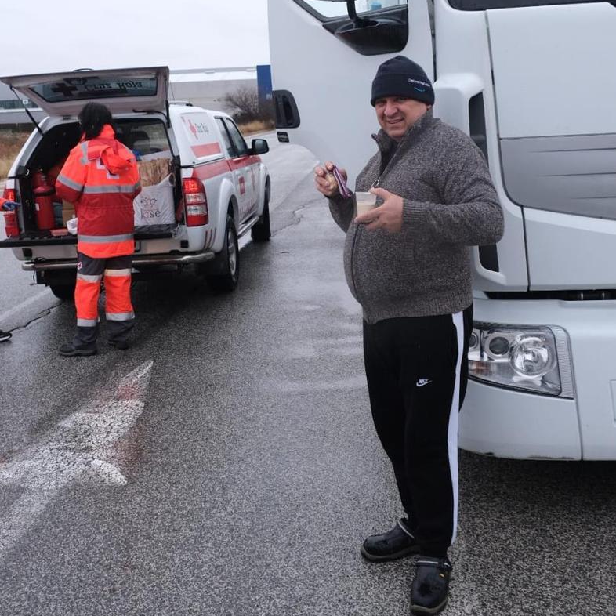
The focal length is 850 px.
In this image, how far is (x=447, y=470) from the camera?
3.12 metres

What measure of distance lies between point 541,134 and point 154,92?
4.73 metres

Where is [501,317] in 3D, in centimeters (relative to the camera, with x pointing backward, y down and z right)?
(-335, 4, 76)

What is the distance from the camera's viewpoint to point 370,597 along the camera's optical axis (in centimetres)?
314

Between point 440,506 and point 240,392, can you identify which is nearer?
point 440,506

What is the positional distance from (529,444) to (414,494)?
0.53m

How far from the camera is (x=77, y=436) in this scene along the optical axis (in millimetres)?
5027

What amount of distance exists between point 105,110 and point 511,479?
422 cm

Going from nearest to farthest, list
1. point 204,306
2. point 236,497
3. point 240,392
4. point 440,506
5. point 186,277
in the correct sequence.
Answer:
point 440,506
point 236,497
point 240,392
point 204,306
point 186,277

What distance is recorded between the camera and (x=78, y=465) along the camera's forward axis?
4.59m

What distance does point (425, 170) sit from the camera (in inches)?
113

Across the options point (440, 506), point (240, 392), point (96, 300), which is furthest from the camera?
point (96, 300)

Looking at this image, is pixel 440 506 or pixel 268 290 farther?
pixel 268 290

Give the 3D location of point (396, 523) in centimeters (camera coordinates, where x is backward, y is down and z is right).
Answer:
(-362, 92, 38)

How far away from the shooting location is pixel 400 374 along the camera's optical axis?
308 cm

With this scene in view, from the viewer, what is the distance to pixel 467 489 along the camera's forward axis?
401 centimetres

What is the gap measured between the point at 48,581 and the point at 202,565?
23.9 inches

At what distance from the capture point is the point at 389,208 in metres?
2.69

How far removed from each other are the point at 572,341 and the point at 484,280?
41 cm

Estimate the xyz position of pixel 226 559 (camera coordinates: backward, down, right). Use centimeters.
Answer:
(-346, 103, -33)

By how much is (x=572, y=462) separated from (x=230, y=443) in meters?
1.84

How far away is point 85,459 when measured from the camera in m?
4.66

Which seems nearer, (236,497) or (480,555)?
(480,555)
